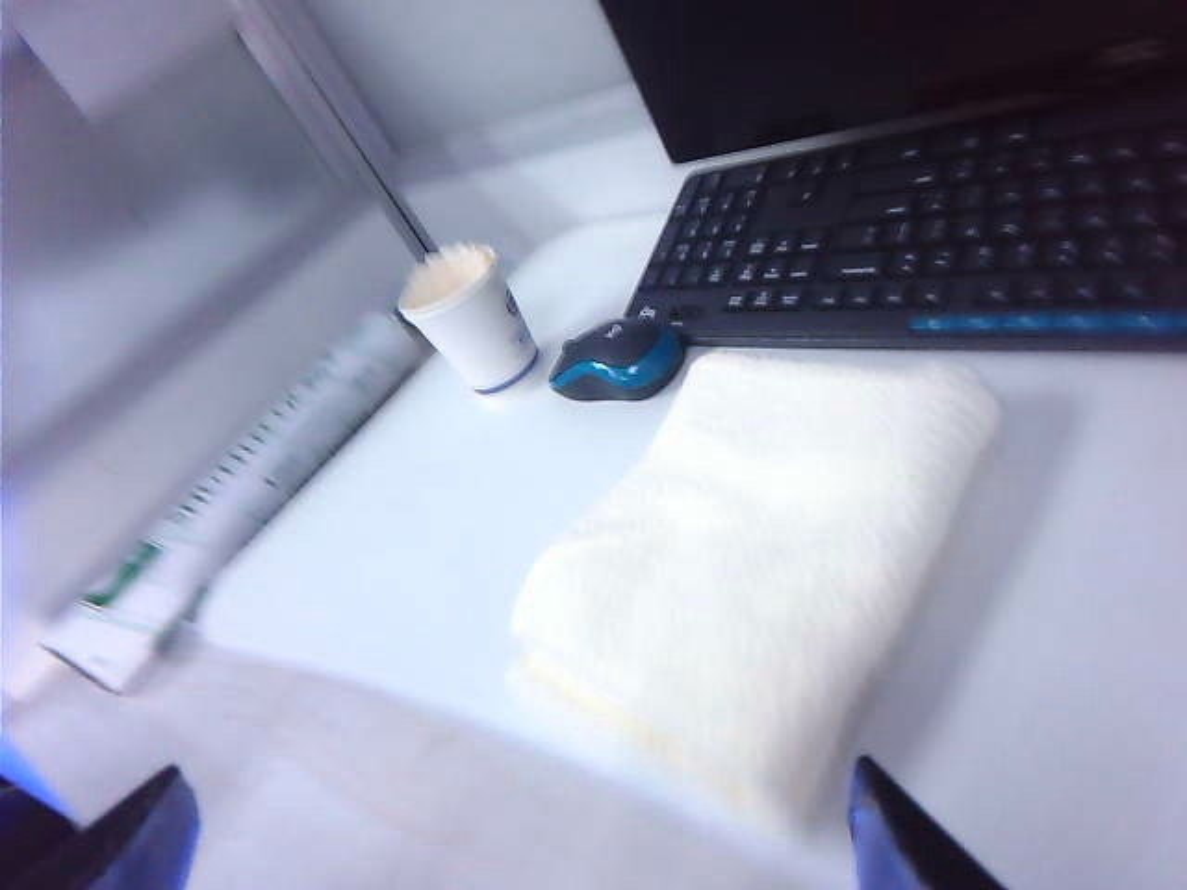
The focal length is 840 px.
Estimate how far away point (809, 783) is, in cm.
28.6
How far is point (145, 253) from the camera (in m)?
0.729
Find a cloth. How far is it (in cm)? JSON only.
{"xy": [752, 559], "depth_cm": 34.1}
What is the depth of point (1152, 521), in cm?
29.7
